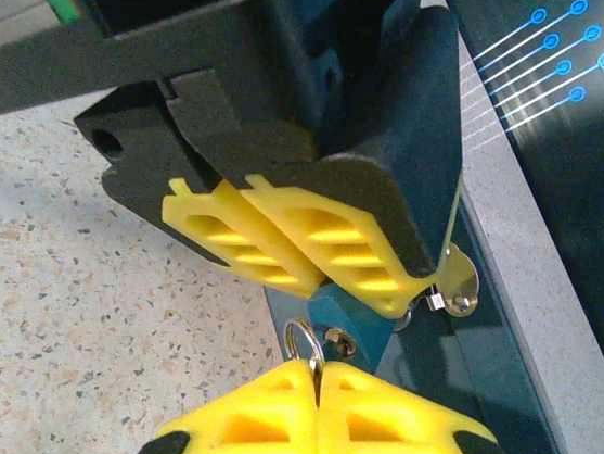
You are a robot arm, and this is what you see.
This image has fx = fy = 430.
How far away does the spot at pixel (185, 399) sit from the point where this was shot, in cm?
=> I'd estimate 17.1 cm.
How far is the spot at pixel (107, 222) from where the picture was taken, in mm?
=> Maybe 177 mm.
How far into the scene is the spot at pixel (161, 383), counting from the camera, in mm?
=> Its depth is about 167 mm.
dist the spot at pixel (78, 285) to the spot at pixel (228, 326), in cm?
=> That's roughly 6.5 cm.
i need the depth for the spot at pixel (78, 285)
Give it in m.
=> The depth is 0.161 m.
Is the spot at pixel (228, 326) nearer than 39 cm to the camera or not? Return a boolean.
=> True
